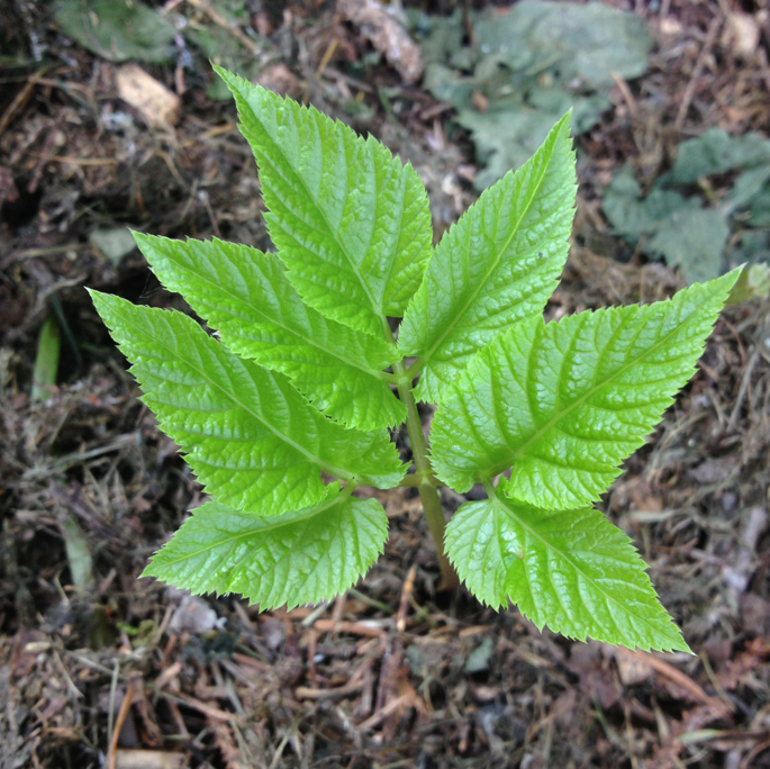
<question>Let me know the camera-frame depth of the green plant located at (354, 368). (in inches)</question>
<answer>Roughly 7.7in.</answer>
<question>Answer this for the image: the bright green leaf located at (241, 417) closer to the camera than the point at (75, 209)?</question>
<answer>Yes.</answer>
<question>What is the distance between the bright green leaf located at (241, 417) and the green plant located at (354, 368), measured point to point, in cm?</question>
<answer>Roughly 3.0cm.</answer>
